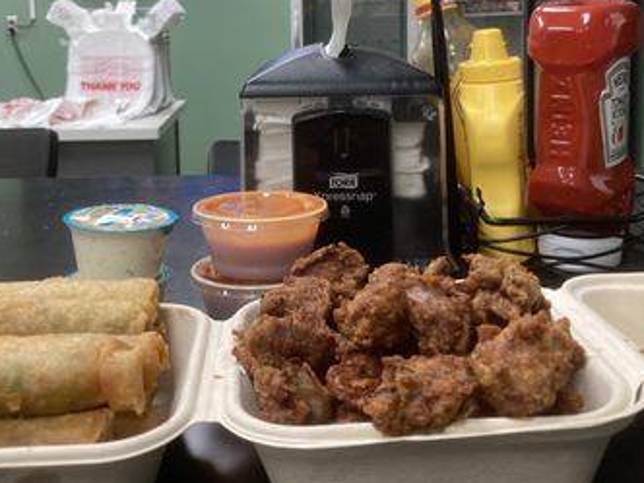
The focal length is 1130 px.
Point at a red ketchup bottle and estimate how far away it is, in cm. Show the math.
Pixel: (582, 107)
Edges: (582, 216), (584, 2)
Size in the image = √((584 - 582)² + (216 - 2)²) = 214 px
Physical size ≈ 17.8 cm
Distance = focal length · physical size / size in the image = 1130 · 17.8 / 214 = 94.0 cm
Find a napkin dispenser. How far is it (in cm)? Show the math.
Pixel: (350, 140)
Edges: (288, 55), (435, 253)
Size in the image = √((435 - 288)² + (253 - 55)²) = 247 px
Physical size ≈ 20.5 cm
Distance = focal length · physical size / size in the image = 1130 · 20.5 / 247 = 93.8 cm
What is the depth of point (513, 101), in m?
0.952
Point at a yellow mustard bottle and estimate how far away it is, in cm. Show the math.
Pixel: (493, 136)
Edges: (483, 30), (511, 257)
Size in the image = √((511 - 483)² + (257 - 30)²) = 229 px
Physical size ≈ 19.4 cm
Distance = focal length · physical size / size in the image = 1130 · 19.4 / 229 = 95.7 cm
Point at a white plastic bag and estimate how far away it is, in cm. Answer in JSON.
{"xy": [105, 66], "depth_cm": 224.0}
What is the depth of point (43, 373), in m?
0.669
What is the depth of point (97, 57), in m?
2.237
